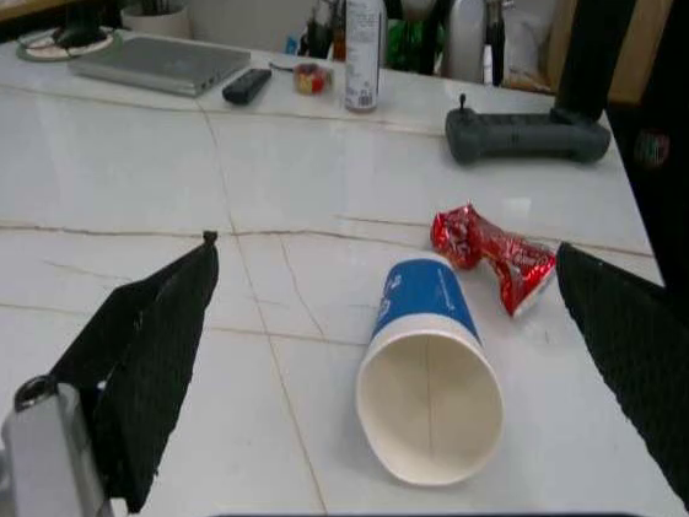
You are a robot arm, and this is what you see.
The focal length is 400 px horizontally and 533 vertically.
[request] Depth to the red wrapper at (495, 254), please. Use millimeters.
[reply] Somewhere near 359 mm.
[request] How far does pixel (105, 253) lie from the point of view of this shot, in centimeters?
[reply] 42.2 cm, roughly.
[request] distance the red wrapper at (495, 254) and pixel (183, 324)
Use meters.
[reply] approx 0.316 m
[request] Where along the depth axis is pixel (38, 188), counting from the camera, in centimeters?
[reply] 50.9 cm.
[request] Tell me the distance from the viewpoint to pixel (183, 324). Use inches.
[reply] It's 3.7 in away.
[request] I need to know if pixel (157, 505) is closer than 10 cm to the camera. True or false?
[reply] False.
